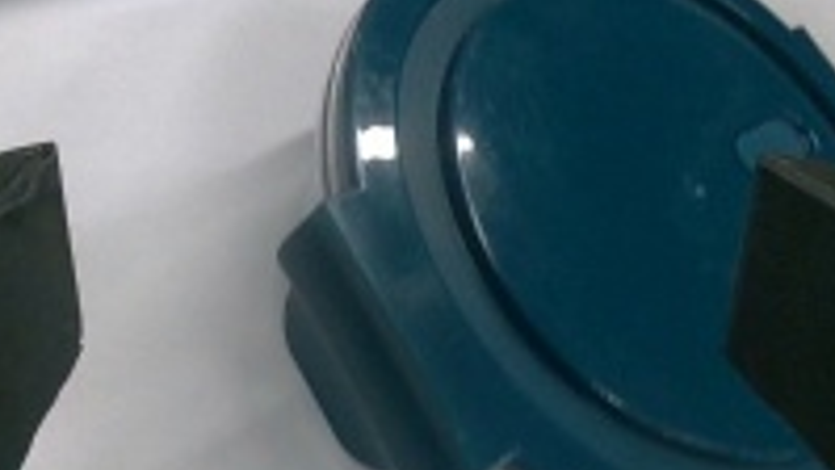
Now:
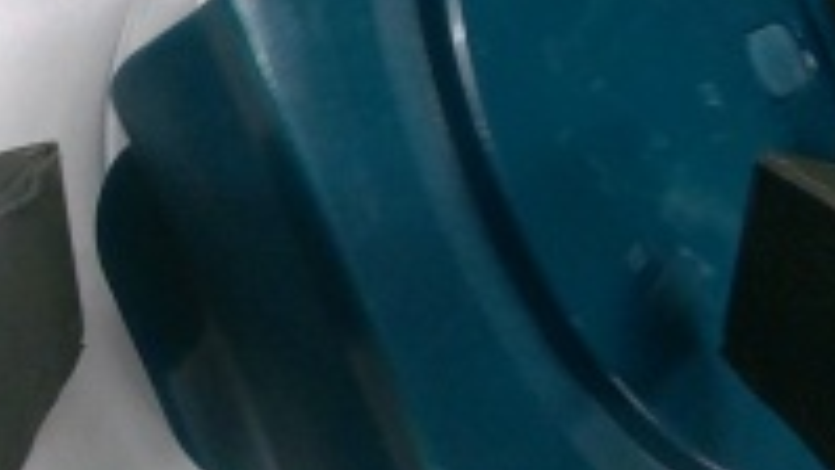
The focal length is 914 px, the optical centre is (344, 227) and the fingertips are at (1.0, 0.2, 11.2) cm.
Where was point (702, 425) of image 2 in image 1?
[687, 415]
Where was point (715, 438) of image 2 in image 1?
[703, 425]
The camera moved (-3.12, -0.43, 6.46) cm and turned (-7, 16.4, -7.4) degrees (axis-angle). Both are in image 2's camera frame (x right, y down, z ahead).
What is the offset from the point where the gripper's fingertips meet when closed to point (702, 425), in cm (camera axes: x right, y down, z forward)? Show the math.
In image 1: (687, 415)
Lens distortion: small
With the camera's turn undone = (687, 415) rotated by (7, -16.4, 7.4) degrees = (390, 316)
Parallax in x = 390 - 702 = -312 px
Pixels from centre = 390 - 344 = 46 px
Depth = (focal length · move right - pixels from centre · move ahead) / parallax = (914 · (-3.12) - 46 · 6.46) / (-312) = (-2851.68 - 297.16) / (-312) = -3148.84 / (-312) = 10.1 cm
Right of the camera = (x - centre x) · depth / focal length = (702 - 344) · 10.1 / 914 = 4.0 cm
Down from the camera = (y - centre y) · depth / focal length = (425 - 227) · 10.1 / 914 = 2.2 cm
Offset = (right, down, depth) - fingertips = (4.0, 2.2, 10.1) - (1.0, 0.2, 11.2) = (3.0, 2.0, -1.1) cm
Would closing now pinch that exact spot? maybe
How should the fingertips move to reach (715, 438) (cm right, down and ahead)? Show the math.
In image 1: (703, 425)
Lens distortion: small
With the camera's turn undone = (703, 425) rotated by (7, -16.4, 7.4) degrees = (402, 326)
Parallax in x = 402 - 715 = -313 px
Pixels from centre = 402 - 344 = 58 px
Depth = (focal length · move right - pixels from centre · move ahead) / parallax = (914 · (-3.12) - 58 · 6.46) / (-313) = (-2851.68 - 374.68) / (-313) = -3226.36 / (-313) = 10.3 cm
Right of the camera = (x - centre x) · depth / focal length = (715 - 344) · 10.3 / 914 = 4.2 cm
Down from the camera = (y - centre y) · depth / focal length = (438 - 227) · 10.3 / 914 = 2.4 cm
Offset = (right, down, depth) - fingertips = (4.2, 2.4, 10.3) - (1.0, 0.2, 11.2) = (3.2, 2.2, -0.9) cm
Would closing now pinch that exact spot? no
